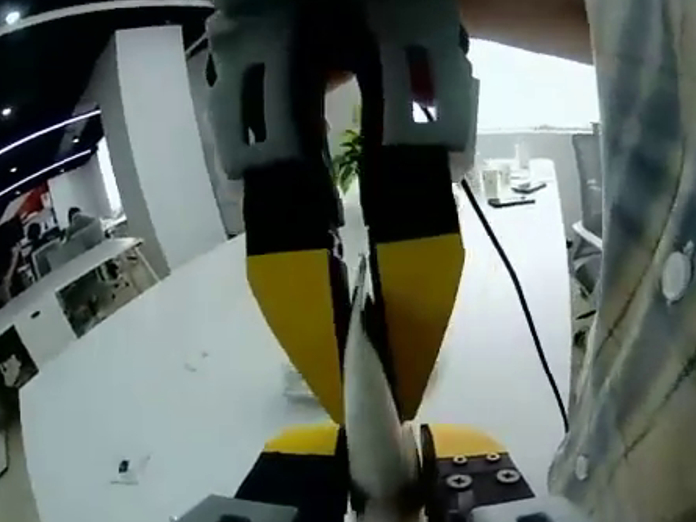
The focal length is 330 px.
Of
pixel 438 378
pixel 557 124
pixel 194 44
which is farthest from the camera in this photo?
pixel 194 44

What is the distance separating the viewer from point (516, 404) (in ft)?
1.069

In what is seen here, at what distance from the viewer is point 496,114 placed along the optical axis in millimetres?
2075

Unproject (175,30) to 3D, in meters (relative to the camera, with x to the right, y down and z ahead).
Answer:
(-1.627, -2.088, 2.160)

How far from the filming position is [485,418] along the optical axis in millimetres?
323

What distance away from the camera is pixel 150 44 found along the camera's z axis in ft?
6.587

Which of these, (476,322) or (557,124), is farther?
(557,124)

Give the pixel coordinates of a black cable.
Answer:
[520,296]

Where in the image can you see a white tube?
(380, 468)

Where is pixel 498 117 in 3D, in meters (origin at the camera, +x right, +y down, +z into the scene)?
(1.074, -1.061, 2.077)

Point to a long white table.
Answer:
(177, 389)

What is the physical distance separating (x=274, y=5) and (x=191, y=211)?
297.4 centimetres

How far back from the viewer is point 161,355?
59.6 centimetres

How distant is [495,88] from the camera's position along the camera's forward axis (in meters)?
1.993

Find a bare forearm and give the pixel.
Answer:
(521,14)

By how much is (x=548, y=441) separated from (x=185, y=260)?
2920 mm

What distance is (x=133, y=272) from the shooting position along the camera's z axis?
3.428 m

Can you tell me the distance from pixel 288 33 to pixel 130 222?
3.218 meters

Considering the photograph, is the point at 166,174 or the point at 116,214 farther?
the point at 116,214

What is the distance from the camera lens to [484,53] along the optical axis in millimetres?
1911

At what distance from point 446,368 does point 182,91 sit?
10.022ft
